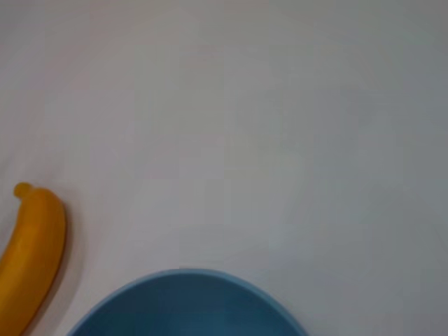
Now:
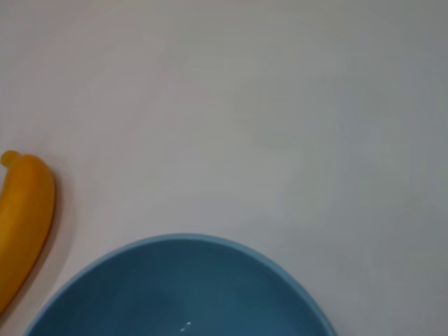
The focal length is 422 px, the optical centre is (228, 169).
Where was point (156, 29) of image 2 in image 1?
[163, 65]
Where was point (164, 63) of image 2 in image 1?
[171, 98]
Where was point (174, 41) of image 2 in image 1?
[181, 77]
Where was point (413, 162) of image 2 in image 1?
[406, 205]
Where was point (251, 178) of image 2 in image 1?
[252, 216]
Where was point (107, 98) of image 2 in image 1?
[116, 131]
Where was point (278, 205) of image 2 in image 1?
[278, 243]
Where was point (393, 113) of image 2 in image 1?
[387, 156]
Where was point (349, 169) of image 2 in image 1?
[345, 210]
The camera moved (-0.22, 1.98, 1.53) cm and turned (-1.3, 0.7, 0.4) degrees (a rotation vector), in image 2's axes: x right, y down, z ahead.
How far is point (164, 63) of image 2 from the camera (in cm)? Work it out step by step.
Match in image 1: (171, 98)
Lens distortion: small
Without the rotation = (171, 98) rotated by (1.3, -0.7, -0.4) degrees = (165, 88)
Shift in y = 88 - 63 = 25 px
Pixels from centre = 88 - 169 = -81 px
Depth = (focal length * move down - pixels from centre * move ahead) / shift = (422 * 1.98 - (-81) * 1.53) / 25 = (835.56 - (-123.93)) / 25 = 959.49 / 25 = 38.4 cm
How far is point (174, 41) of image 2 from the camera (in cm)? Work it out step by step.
Match in image 1: (181, 77)
Lens distortion: small
Without the rotation = (181, 77) rotated by (1.3, -0.7, -0.4) degrees = (175, 67)
Shift in y = 67 - 41 = 26 px
Pixels from centre = 67 - 169 = -102 px
Depth = (focal length * move down - pixels from centre * move ahead) / shift = (422 * 1.98 - (-102) * 1.53) / 26 = (835.56 - (-156.06)) / 26 = 991.62 / 26 = 38.1 cm
